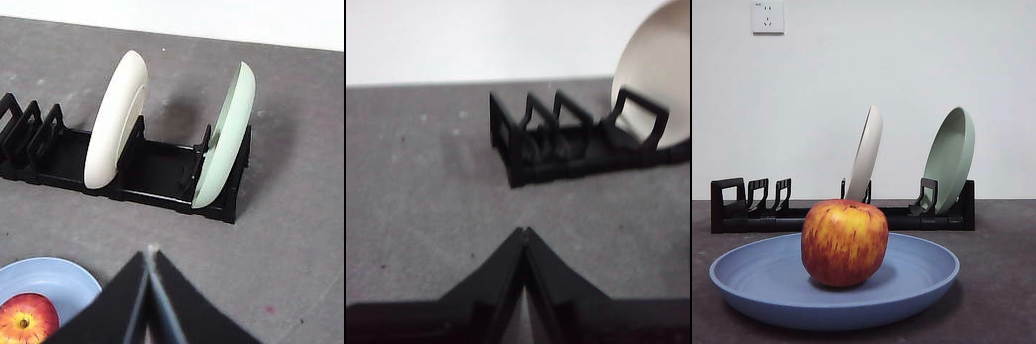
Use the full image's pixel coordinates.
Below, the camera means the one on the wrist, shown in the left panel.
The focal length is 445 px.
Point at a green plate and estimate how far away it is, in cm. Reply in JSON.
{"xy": [224, 138], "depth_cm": 48.9}
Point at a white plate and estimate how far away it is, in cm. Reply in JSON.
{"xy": [115, 134], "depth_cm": 53.7}
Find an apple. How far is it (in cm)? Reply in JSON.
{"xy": [27, 321], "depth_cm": 50.5}
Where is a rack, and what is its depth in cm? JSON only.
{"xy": [152, 178], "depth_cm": 67.0}
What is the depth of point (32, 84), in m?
0.853
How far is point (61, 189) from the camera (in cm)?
68.7
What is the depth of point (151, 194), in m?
0.633
